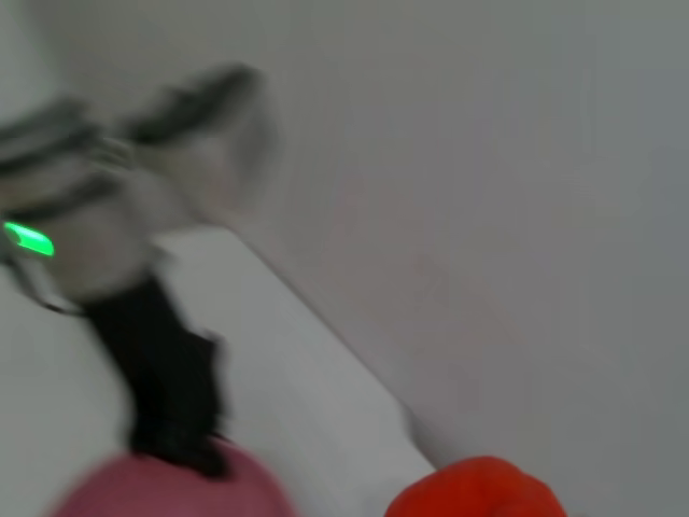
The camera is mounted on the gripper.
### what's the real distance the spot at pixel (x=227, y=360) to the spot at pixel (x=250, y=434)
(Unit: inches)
Just about 3.6 in.

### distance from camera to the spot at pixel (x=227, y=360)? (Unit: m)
Around 0.630 m.

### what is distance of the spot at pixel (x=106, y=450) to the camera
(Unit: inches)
Around 20.2 in.

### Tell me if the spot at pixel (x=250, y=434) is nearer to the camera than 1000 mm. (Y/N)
Y

